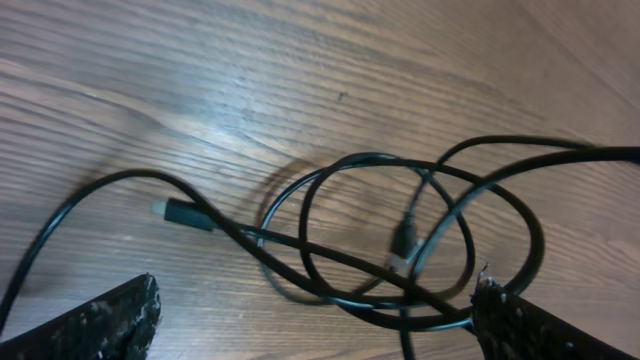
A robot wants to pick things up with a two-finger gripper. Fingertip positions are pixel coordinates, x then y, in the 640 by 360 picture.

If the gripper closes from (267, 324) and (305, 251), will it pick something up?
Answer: No

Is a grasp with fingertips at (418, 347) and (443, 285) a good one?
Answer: No

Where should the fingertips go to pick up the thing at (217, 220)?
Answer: [[316, 309], [348, 240]]

